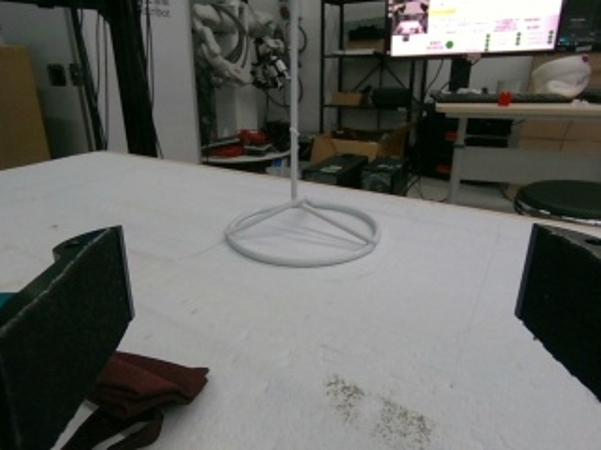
> Between point [258, 70] and point [457, 70], which is at greater depth?
point [258, 70]
> Does point [446, 23] fall at a range of less than 80 centimetres from the camera? Return a boolean.
false
> Need depth of point [446, 248] from the camera. Use cm.
~34 centimetres
> Point [432, 284] and point [277, 81]: which one is nearer to the camera?
point [432, 284]
> Range to point [213, 152] (cm)?
~303 centimetres
> What is the distance between point [258, 70] and point [213, 152], measured point to point (cm)?
~72 centimetres
